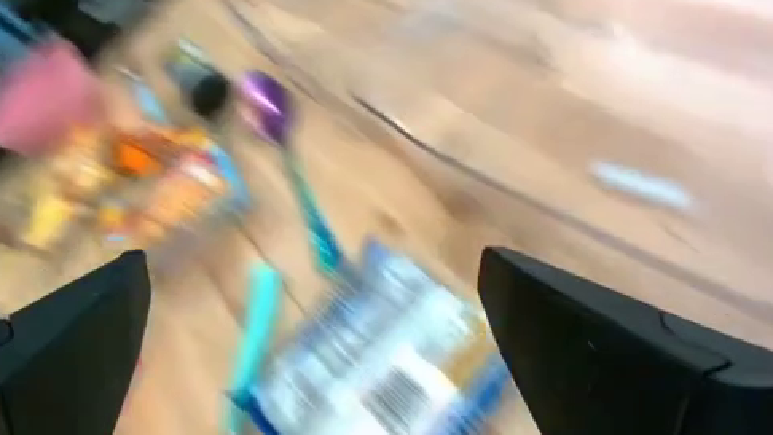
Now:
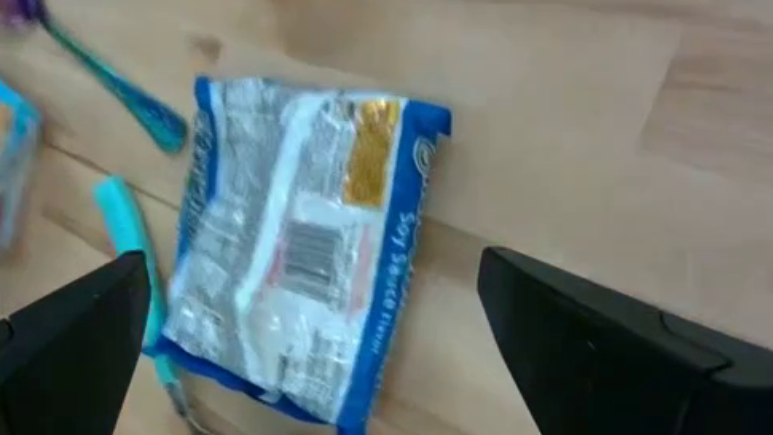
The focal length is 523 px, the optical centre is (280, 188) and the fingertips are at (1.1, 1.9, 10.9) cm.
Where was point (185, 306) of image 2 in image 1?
[284, 383]
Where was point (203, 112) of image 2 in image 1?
[364, 260]
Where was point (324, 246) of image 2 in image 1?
[407, 393]
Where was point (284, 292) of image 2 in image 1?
[361, 408]
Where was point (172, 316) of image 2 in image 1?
[269, 385]
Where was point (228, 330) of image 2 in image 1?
[307, 415]
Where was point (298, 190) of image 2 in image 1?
[409, 346]
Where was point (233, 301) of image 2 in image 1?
[323, 397]
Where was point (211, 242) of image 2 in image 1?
[326, 350]
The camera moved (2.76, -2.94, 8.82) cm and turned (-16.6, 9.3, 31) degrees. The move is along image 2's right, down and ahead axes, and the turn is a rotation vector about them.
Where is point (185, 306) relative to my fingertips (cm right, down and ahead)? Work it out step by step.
Match in image 1: (284, 383)
Lens distortion: small
Without the rotation = (284, 383) rotated by (16.6, -9.3, -31) degrees = (260, 224)
Shift in y = 224 - 306 = -82 px
Pixels from centre = 224 - 188 = 36 px
Depth = (focal length * move down - pixels from centre * move ahead) / shift = (523 * (-2.94) - 36 * 8.82) / (-82) = (-1537.62 - 317.52) / (-82) = -1855.14 / (-82) = 22.6 cm
Right of the camera = (x - centre x) * depth / focal length = (185 - 280) * 22.6 / 523 = -4.1 cm
Down from the camera = (y - centre y) * depth / focal length = (306 - 188) * 22.6 / 523 = 5.1 cm
From the fingertips = (right, down, depth) - fingertips = (-4.1, 5.1, 22.6) - (1.1, 1.9, 10.9) = (-5.2, 3.2, 11.7) cm
If I closed now, would that point be between the fingertips? no
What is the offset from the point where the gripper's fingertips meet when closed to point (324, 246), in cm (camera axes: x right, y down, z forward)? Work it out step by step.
Match in image 1: (407, 393)
Lens distortion: small
Without the rotation = (407, 393) rotated by (16.6, -9.3, -31) degrees = (360, 171)
Shift in y = 171 - 246 = -75 px
Pixels from centre = 171 - 188 = -17 px
Depth = (focal length * move down - pixels from centre * move ahead) / shift = (523 * (-2.94) - (-17) * 8.82) / (-75) = (-1537.62 - (-149.94)) / (-75) = -1387.68 / (-75) = 18.5 cm
Right of the camera = (x - centre x) * depth / focal length = (324 - 280) * 18.5 / 523 = 1.6 cm
Down from the camera = (y - centre y) * depth / focal length = (246 - 188) * 18.5 / 523 = 2.1 cm
From the fingertips = (right, down, depth) - fingertips = (1.6, 2.1, 18.5) - (1.1, 1.9, 10.9) = (0.5, 0.2, 7.6) cm
If I closed now, would that point be between the fingertips? no
